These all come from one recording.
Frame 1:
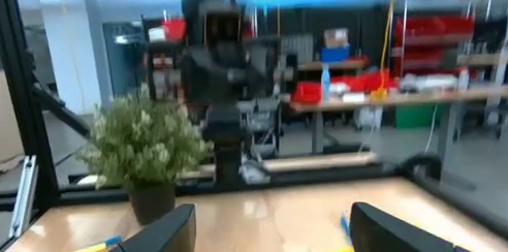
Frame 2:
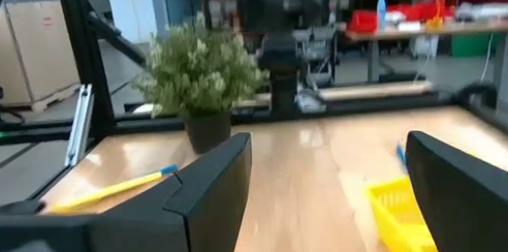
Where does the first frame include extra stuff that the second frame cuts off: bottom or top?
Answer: top
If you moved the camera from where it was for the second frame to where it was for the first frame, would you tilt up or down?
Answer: up
